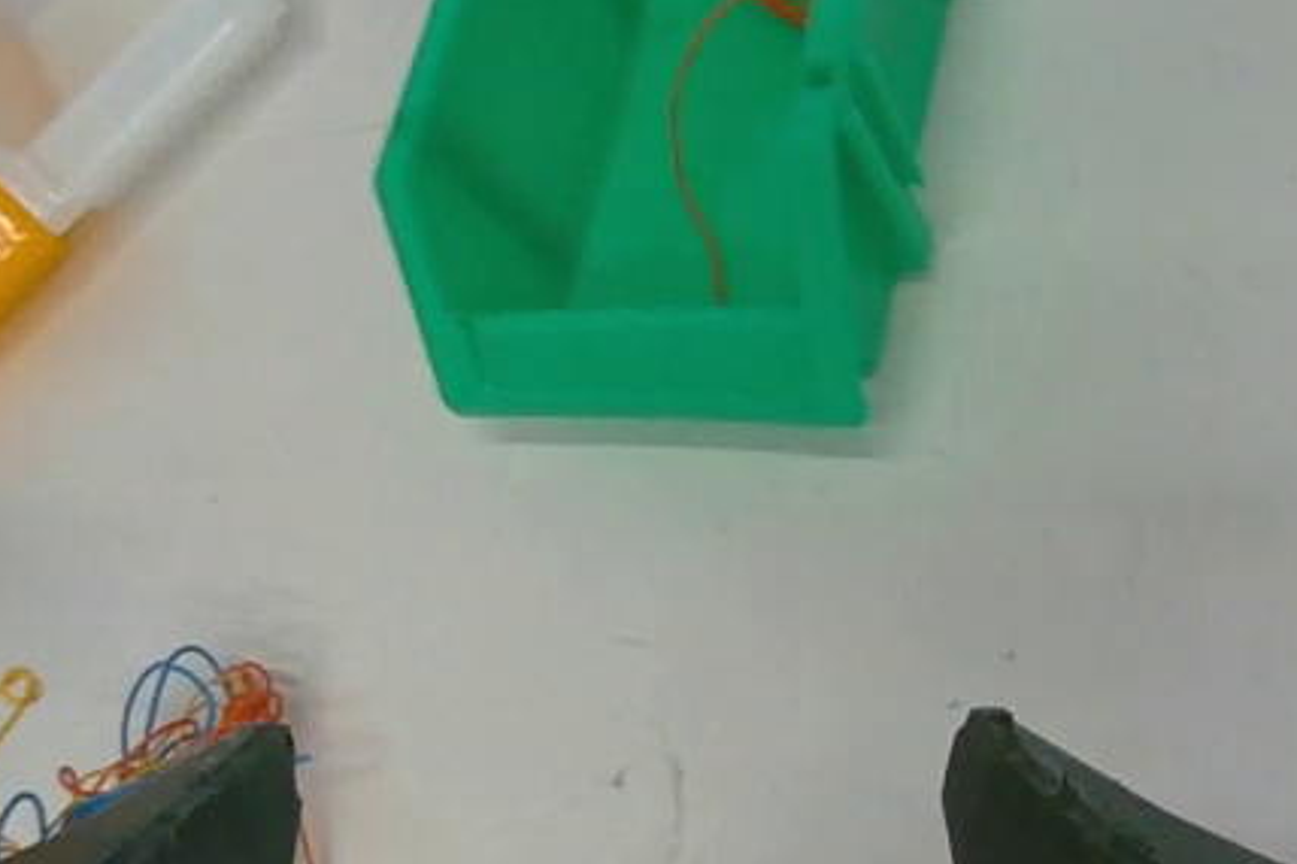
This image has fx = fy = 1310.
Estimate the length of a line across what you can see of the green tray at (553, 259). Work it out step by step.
True span ≈ 13.0 cm
Edges: (394, 122), (918, 137)
Apparent span = √((918 - 394)² + (137 - 122)²) = 524 px
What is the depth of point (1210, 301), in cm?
30.4
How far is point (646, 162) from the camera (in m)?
0.391
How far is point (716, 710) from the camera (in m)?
0.328
